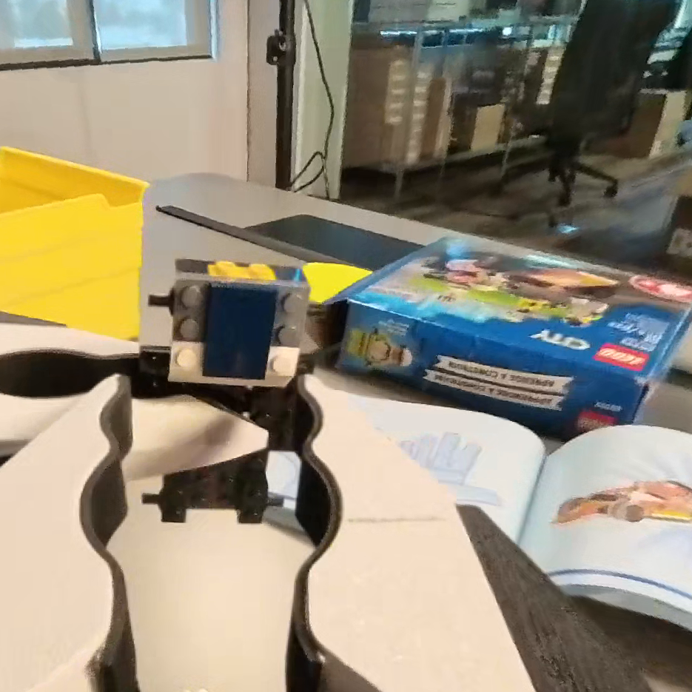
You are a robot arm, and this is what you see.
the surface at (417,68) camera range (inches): 148.8
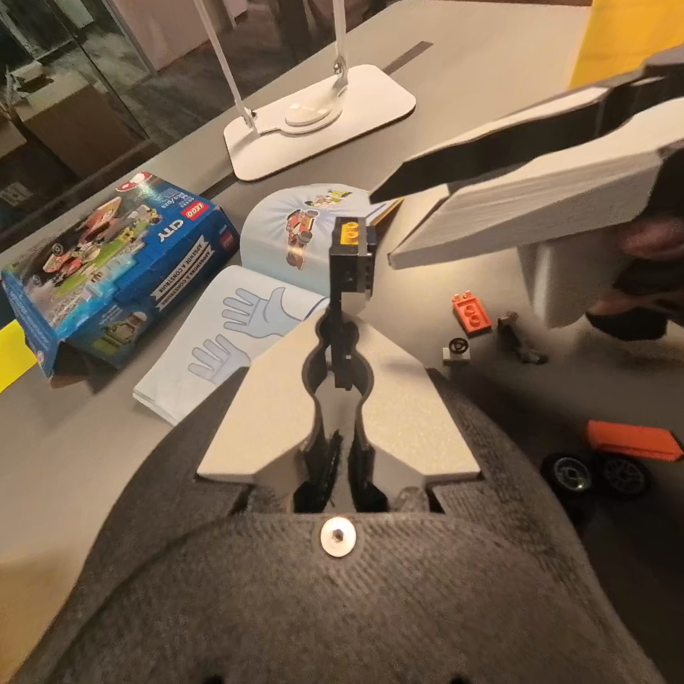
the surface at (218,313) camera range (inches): 8.9
